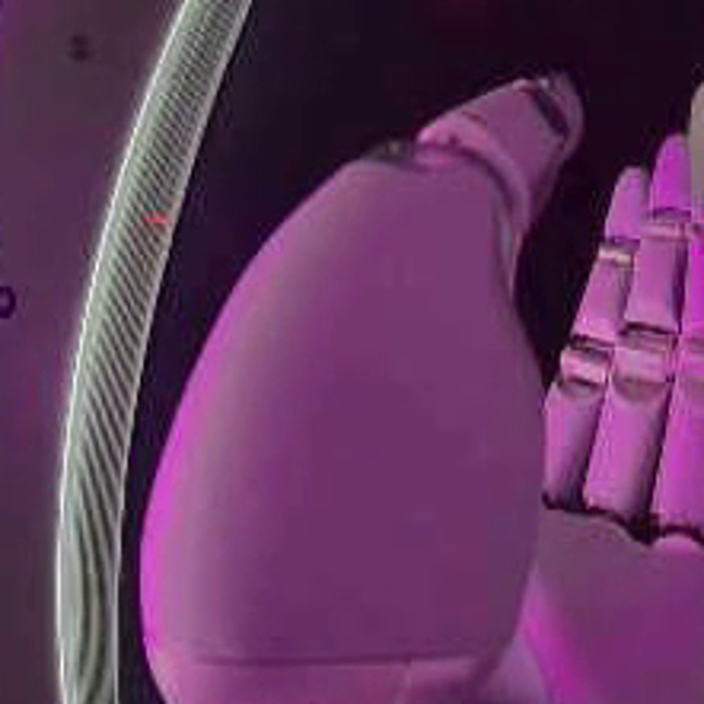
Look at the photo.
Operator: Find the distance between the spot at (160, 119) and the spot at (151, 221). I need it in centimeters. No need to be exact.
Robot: Somewhere around 23 centimeters.
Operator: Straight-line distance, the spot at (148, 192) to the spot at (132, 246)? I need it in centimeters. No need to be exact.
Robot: About 13 centimeters, straight-line.
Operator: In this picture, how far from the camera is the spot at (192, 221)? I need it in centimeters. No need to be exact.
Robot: The camera is 109 centimeters from the spot at (192, 221).
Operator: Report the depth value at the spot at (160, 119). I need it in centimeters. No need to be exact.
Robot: Its depth is about 113 centimeters.
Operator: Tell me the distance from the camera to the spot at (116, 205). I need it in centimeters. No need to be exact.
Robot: Roughly 106 centimeters from the viewpoint.
